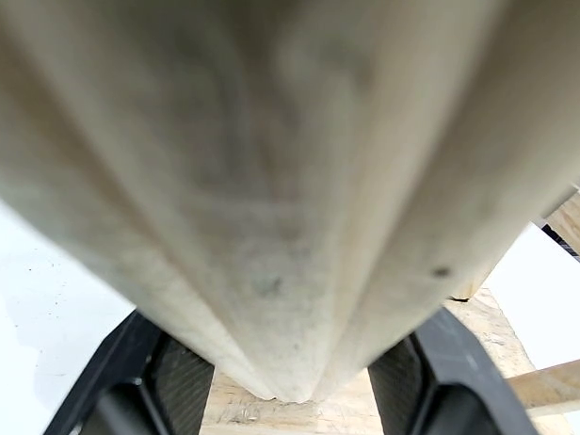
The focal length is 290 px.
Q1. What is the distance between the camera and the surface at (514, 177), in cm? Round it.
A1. The depth is 4 cm.

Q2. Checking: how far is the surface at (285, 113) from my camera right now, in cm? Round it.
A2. Its depth is about 3 cm.

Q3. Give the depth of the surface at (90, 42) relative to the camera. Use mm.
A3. 33 mm, roughly.

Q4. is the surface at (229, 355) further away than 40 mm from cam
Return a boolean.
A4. true

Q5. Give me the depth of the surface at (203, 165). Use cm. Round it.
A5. Its depth is about 4 cm.

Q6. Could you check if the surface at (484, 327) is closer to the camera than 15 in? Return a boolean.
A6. true

